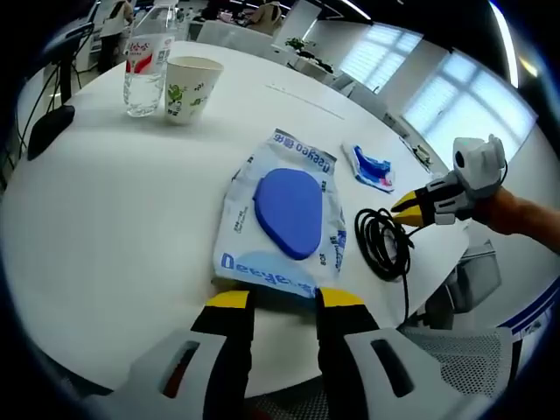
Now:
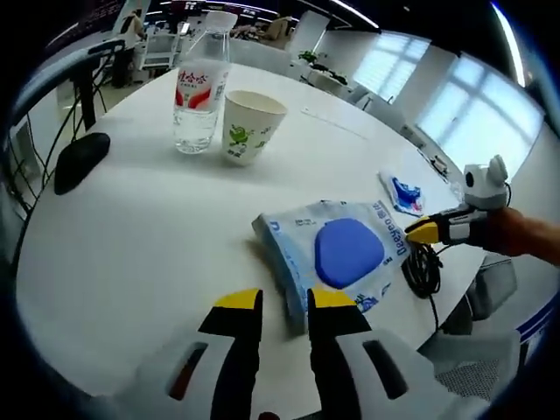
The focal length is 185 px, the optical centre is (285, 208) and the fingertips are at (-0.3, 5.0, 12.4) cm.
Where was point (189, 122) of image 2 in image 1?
[136, 86]
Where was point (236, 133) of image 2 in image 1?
[172, 91]
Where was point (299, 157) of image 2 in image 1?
[247, 121]
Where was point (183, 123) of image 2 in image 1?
[131, 88]
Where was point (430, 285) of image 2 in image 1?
[398, 267]
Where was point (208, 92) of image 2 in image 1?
[150, 57]
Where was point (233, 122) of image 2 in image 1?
[170, 82]
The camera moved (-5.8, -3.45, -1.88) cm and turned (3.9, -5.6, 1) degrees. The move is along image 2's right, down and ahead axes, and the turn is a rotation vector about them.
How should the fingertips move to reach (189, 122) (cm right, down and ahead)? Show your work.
Match in image 1: (136, 86)
Lens distortion: too large to triangulate
Estimated depth ≈ 17.0 cm
Right of the camera ≈ -10.7 cm
Down from the camera ≈ -9.6 cm
Offset = (right, down, depth) - fingertips = (-10.7, -9.6, 17.0) - (-0.3, 5.0, 12.4) = (-10.4, -14.6, 4.6) cm
Between the fingers? no
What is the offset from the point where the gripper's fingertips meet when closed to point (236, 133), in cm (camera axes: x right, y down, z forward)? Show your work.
Match in image 1: (172, 91)
Lens distortion: too large to triangulate
Estimated depth ≈ 18.6 cm
Right of the camera ≈ -5.3 cm
Down from the camera ≈ -8.2 cm
Offset = (right, down, depth) - fingertips = (-5.3, -8.2, 18.6) - (-0.3, 5.0, 12.4) = (-5.0, -13.2, 6.2) cm
Between the fingers? no
